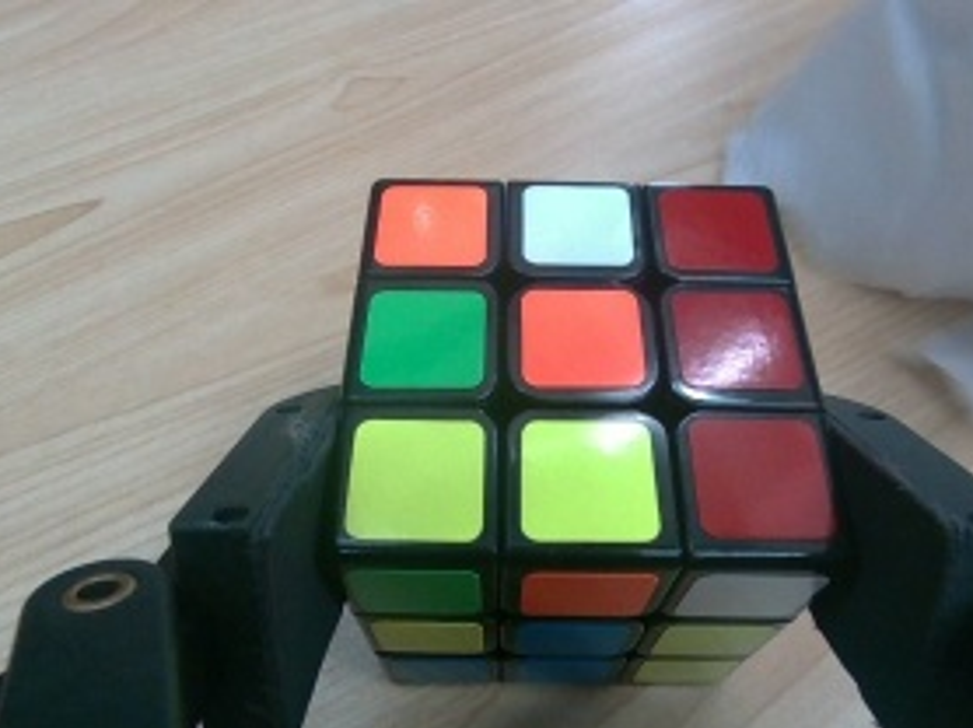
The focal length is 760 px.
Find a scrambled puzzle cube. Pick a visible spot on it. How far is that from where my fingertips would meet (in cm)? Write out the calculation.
Where the fingertips would meet: at (565, 471), depth: about 11.4 cm
Scrambled puzzle cube: at (586, 505), depth: about 7.2 cm
Ahead = object depth - fingertip depth = 7.2 - 11.4 = -4.2 cm
Right of the fingertips: about -0.1 cm
Down from the fingertips: about 0.1 cm
Straight-line distance = sqrt(ahead^2 + right^2 + down^2) = sqrt((-4.2)^2 + (-0.1)^2 + 0.1^2) = 4.2 cm
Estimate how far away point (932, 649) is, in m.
0.065
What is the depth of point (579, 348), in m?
0.082
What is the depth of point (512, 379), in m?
0.079
